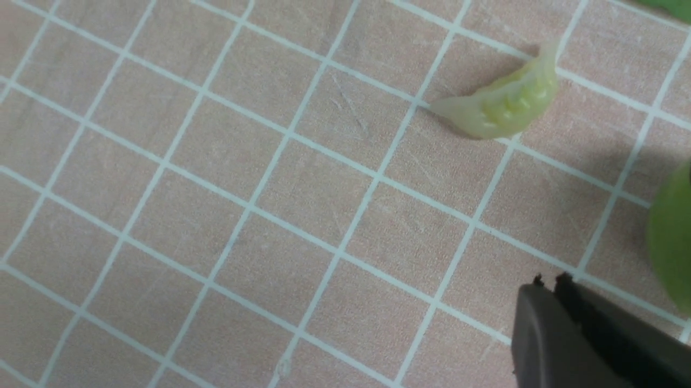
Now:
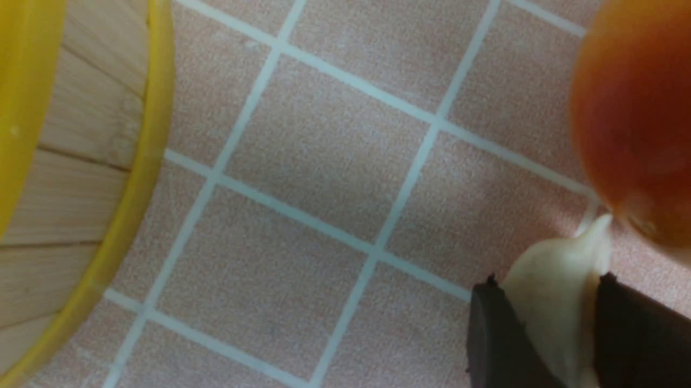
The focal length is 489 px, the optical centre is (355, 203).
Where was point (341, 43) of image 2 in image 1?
out of view
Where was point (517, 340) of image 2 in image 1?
on the gripper
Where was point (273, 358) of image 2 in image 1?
out of view
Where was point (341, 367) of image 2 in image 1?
out of view
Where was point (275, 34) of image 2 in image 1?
out of view
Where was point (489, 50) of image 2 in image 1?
out of view
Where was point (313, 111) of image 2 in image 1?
out of view
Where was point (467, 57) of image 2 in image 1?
out of view
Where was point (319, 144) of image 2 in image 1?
out of view
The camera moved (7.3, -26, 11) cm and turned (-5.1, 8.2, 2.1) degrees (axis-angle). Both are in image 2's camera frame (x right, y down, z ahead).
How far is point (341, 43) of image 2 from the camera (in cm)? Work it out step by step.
In image 1: out of view, so can't triangulate
Depth: about 14.1 cm
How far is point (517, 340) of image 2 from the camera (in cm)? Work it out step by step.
In image 1: it moves with the camera, so can't triangulate
Depth: about 8.8 cm
